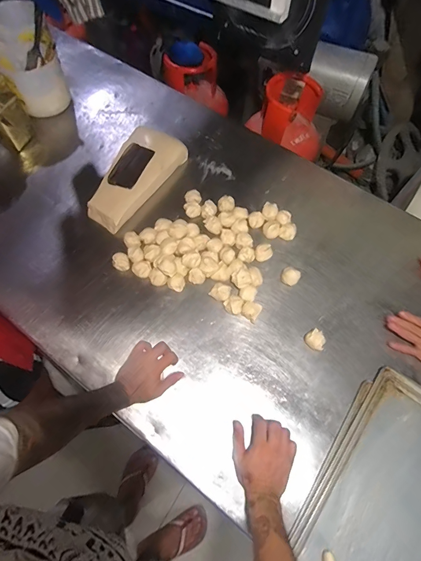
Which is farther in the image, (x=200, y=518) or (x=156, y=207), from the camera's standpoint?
(x=200, y=518)

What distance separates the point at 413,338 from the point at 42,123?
3.873 ft

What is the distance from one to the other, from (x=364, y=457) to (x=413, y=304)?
370 mm

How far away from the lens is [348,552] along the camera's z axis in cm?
54.6

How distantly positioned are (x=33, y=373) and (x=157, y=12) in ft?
6.583

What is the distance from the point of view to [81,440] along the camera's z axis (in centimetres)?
130.3

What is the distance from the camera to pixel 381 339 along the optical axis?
0.723 meters

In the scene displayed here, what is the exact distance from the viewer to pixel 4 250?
0.812m

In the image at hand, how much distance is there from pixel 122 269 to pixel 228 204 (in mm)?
318

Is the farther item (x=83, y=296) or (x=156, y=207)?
(x=156, y=207)

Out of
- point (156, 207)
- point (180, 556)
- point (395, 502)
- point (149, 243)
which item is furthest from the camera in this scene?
point (180, 556)

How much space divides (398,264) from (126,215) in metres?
0.695

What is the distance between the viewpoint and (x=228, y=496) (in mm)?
600

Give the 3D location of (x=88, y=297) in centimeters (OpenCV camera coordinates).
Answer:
(-29.1, 4.2, 76.1)

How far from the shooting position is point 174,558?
114.7cm

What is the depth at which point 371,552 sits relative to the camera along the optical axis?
549mm

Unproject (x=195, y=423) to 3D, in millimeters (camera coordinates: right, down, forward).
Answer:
(-32, 298, 665)

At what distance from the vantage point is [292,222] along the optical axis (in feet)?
2.698

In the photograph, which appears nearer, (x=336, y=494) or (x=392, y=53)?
(x=336, y=494)

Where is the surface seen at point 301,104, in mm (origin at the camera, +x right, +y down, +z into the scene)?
(328, -634, 1143)

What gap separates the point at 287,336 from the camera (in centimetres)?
72.1

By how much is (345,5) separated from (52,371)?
1.827 metres

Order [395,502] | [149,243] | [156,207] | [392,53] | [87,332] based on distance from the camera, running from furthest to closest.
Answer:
1. [392,53]
2. [156,207]
3. [149,243]
4. [87,332]
5. [395,502]
